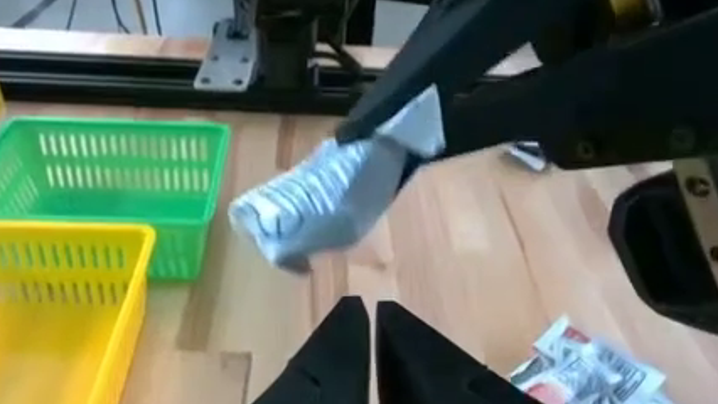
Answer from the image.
Is point column 182, row 88 nearer than 0.2 m to the camera or not? no
What's the 3D distance point column 410, row 47 to point column 199, row 24? Use meters. A rough figure will do. Leave out the unit. 3.09
From the camera's point of view, is point column 410, row 47 more than 0.24 m away? no
